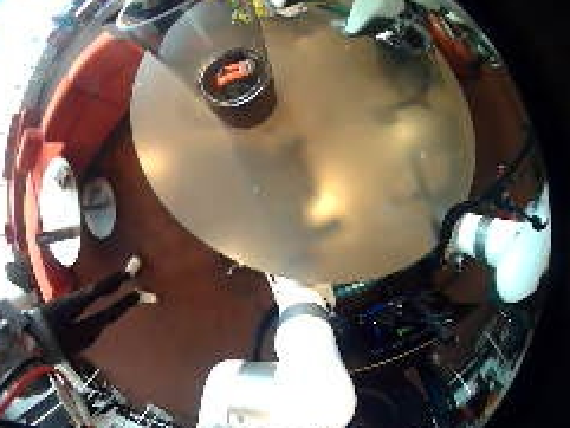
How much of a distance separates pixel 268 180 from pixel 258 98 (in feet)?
0.46

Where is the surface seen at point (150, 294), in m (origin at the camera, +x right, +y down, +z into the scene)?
(-1.079, 0.672, 1.083)

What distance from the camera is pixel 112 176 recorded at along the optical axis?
1.07 metres

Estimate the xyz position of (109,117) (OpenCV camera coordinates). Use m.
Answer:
(-1.284, -0.823, 0.834)

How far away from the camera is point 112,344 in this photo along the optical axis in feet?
3.90

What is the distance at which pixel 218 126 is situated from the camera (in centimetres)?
30.7

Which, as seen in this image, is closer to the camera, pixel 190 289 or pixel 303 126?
pixel 303 126

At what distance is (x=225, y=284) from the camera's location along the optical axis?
3.757 ft

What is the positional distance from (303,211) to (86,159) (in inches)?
76.20

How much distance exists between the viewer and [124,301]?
0.87 meters

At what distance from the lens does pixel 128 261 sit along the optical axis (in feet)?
3.70

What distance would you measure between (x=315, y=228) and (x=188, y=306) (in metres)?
1.36

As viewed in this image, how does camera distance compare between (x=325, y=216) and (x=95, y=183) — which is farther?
(x=95, y=183)

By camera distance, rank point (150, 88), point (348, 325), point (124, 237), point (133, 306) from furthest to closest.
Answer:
1. point (124, 237)
2. point (133, 306)
3. point (348, 325)
4. point (150, 88)

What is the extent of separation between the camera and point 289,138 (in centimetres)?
31.1

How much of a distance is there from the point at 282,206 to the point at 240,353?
58.77 inches

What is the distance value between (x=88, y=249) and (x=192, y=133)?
83.92 inches

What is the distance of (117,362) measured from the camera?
121.3cm

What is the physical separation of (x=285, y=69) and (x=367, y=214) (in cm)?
31.5

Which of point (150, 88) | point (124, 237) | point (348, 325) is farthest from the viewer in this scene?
point (124, 237)

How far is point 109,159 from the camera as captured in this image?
3.474 ft

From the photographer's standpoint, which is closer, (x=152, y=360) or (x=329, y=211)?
(x=329, y=211)

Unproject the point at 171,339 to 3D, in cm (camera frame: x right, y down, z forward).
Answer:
(-98.9, 118.5, 116.9)
